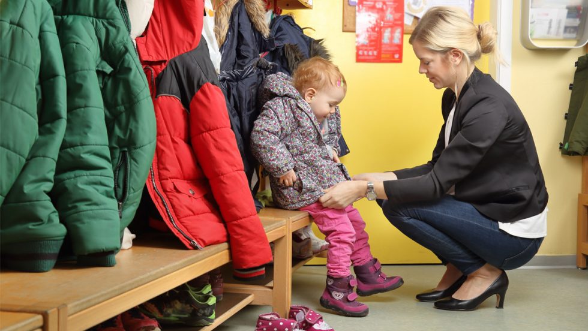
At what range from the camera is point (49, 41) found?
115 centimetres

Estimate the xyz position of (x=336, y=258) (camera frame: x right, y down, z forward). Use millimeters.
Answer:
(161, 353, 2201)

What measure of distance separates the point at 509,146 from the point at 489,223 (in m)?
0.31

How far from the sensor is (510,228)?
2217 millimetres

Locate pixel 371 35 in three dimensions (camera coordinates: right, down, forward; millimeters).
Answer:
(426, -716, 3166)

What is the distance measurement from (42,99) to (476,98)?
1.59 m

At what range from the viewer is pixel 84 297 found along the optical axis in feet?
3.26

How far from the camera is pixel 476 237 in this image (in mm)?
2213

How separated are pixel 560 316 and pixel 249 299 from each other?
1207 millimetres

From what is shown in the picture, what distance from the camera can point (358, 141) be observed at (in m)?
3.20

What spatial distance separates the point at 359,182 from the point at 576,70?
168 cm

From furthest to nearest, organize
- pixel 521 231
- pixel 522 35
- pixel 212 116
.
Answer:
pixel 522 35
pixel 521 231
pixel 212 116

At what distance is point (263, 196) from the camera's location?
248 cm

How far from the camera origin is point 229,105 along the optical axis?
227 centimetres

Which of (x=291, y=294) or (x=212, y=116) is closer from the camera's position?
(x=212, y=116)

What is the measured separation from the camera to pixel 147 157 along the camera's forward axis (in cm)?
134

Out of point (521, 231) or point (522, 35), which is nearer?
point (521, 231)

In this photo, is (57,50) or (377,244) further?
(377,244)

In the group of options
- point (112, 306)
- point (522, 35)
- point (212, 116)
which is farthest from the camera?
point (522, 35)

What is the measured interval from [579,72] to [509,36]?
0.42 m

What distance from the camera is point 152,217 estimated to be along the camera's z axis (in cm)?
167

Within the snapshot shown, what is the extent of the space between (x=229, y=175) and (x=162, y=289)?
426 millimetres

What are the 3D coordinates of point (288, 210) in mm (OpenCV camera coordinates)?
(-23, 178, 2305)
